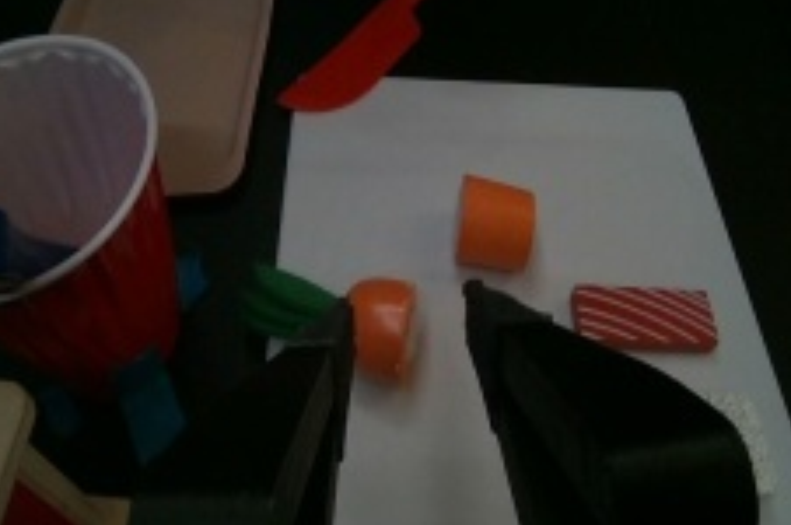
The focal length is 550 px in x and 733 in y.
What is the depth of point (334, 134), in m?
0.353
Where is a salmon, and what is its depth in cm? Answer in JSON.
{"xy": [642, 313], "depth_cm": 28.8}
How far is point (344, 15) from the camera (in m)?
0.407
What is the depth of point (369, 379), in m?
0.282
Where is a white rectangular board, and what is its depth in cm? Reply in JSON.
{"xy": [649, 162], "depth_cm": 35.2}
